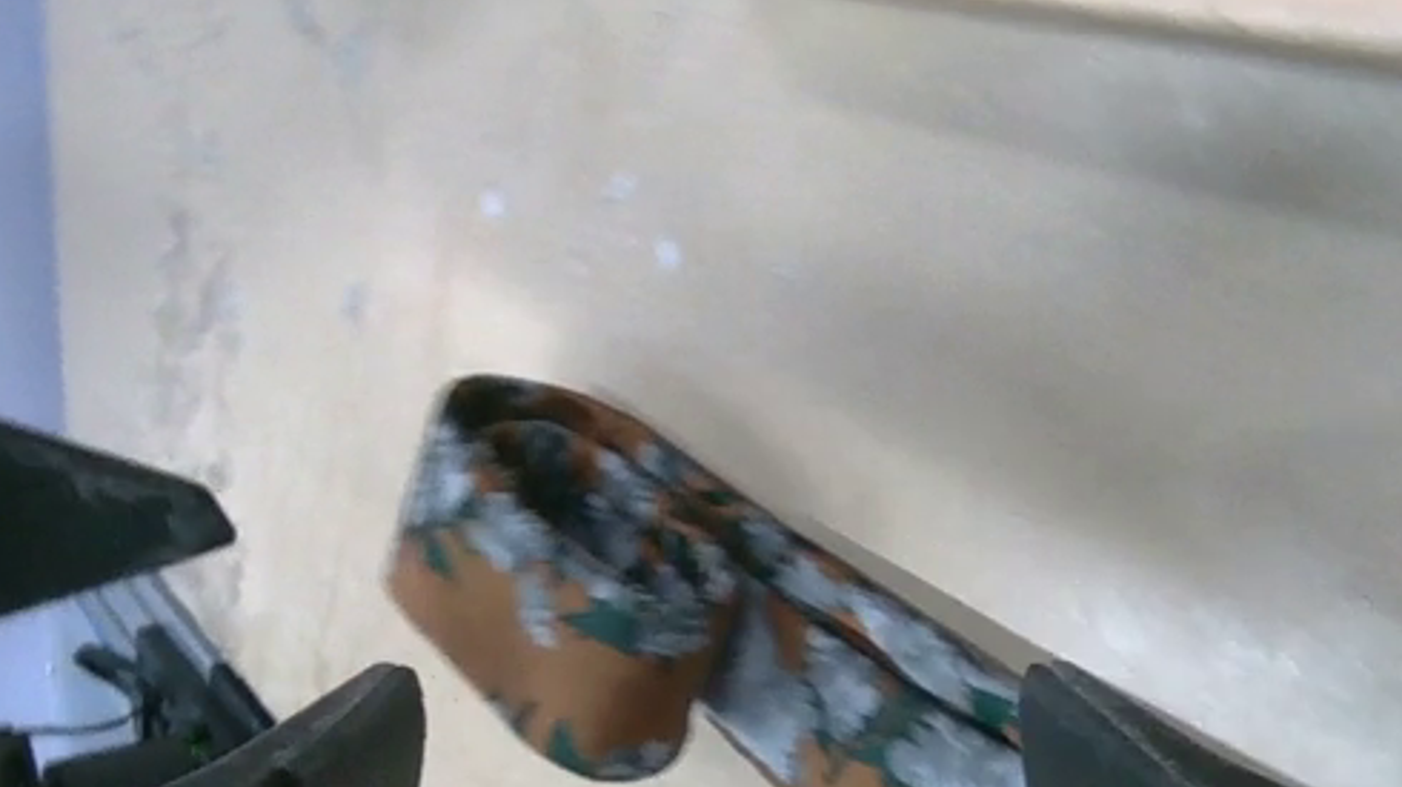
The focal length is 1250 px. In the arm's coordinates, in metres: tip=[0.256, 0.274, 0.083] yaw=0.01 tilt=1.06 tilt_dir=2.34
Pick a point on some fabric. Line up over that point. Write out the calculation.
Fabric: pixel (605, 582)
Where the gripper would land: (1086, 593)
Offset right in the image ≈ -0.066 m
Offset up in the image ≈ -0.003 m
Image right, in the arm's axes = (cos(yaw), sin(yaw)) = (cos(0.01), sin(0.01)) = (1.000, 0.010)
Image up, in the arm's axes = (-sin(yaw), cos(yaw)) = (-0.010, 1.000)
Move = offset right × image right + offset up × image up = -0.066 × (1.000, 0.010) + (-0.003) × (-0.010, 1.000) = (-0.066, -0.004) m
New position = tip + move = (0.256, 0.274) + (-0.066, -0.004) = (0.190, 0.270) m
Length of the move = √((-0.066)² + (-0.004)²) = 0.066 m
Lined up to begin with (within 0.02 m)? 0.066 ≥ 0.02, so no
